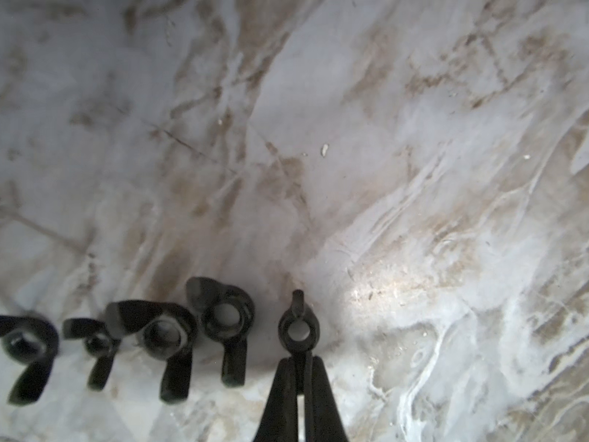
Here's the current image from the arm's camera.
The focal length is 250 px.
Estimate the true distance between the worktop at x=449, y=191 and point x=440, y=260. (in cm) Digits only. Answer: 2.4
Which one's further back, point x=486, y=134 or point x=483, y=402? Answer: point x=483, y=402
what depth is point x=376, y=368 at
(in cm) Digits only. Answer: 10.0
